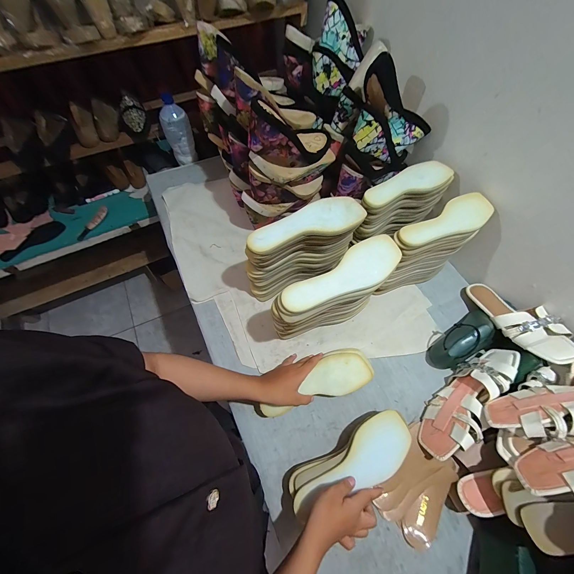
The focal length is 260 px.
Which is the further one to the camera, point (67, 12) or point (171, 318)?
point (171, 318)

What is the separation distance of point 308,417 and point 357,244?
1.204 feet

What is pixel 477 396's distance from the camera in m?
0.517

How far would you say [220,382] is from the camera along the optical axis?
0.431m

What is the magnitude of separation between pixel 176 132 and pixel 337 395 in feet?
2.868

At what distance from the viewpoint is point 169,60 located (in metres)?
0.728

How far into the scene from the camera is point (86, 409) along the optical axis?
0.204 m

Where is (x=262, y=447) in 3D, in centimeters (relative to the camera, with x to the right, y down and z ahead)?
(-4.8, 31.3, 50.6)

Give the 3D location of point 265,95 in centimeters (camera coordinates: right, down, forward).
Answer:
(-4.2, -38.3, 51.9)

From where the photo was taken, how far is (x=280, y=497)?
474 mm

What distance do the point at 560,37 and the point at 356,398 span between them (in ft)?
2.272

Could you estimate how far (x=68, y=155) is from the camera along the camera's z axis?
74.0 cm

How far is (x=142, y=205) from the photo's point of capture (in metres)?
0.953

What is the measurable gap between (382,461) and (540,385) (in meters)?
0.331

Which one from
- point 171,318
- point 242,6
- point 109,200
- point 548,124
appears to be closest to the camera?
point 548,124

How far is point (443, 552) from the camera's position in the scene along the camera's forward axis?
450 mm

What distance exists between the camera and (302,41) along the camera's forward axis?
623mm

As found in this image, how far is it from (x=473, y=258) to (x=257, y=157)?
58.7cm

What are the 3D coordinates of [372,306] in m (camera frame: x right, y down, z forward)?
(0.213, 0.048, 0.651)

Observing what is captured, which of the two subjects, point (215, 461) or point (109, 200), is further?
point (109, 200)

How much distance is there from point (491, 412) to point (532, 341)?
17.8 cm

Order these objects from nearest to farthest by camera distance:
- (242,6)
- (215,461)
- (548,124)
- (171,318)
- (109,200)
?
(215,461), (548,124), (242,6), (109,200), (171,318)

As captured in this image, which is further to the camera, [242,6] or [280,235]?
[242,6]
